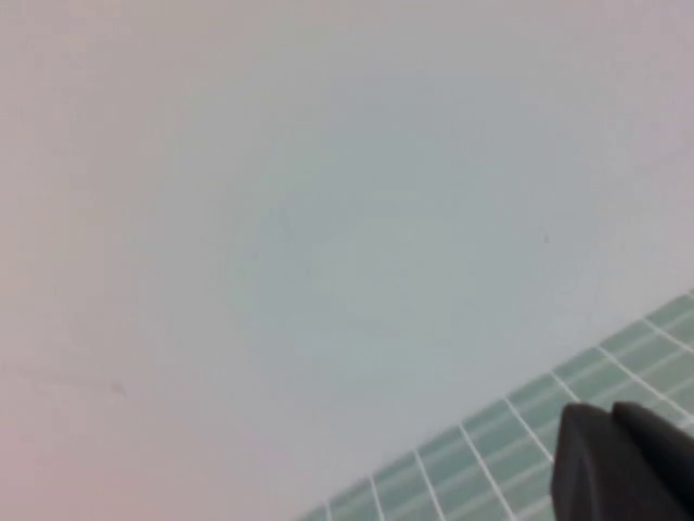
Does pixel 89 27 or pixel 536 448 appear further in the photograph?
pixel 536 448

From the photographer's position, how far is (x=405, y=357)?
1.993 ft

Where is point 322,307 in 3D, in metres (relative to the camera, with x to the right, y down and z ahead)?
(-0.020, 0.029, 0.574)

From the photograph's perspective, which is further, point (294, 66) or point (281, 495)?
point (281, 495)

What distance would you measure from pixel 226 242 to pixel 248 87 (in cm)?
12.5

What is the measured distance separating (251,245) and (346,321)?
0.111 metres

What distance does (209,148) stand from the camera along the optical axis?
19.74 inches

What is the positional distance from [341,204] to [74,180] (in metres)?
0.205

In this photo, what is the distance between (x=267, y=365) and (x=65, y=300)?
0.174m

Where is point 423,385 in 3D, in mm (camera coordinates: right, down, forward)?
(74, 105, 623)

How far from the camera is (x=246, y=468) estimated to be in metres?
0.614

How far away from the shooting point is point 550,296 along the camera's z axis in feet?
2.021

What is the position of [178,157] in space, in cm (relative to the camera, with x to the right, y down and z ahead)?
(-12.7, -8.9, 50.1)

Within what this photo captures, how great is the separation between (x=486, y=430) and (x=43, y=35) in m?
0.486

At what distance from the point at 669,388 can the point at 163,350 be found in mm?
418

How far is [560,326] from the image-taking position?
62.9cm

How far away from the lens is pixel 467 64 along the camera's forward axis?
0.506 m

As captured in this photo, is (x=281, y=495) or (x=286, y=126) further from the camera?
(x=281, y=495)

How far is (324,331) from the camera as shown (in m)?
0.583

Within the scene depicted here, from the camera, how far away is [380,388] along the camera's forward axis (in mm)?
614

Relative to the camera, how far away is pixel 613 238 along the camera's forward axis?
0.606 metres
